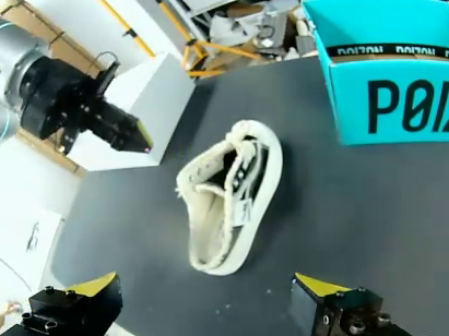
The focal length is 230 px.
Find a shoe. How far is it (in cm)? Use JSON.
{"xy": [226, 187], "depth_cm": 28.6}
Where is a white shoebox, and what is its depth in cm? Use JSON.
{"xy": [154, 91], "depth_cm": 50.9}
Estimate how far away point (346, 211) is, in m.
0.281
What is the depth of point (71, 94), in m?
0.196
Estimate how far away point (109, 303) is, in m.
0.090
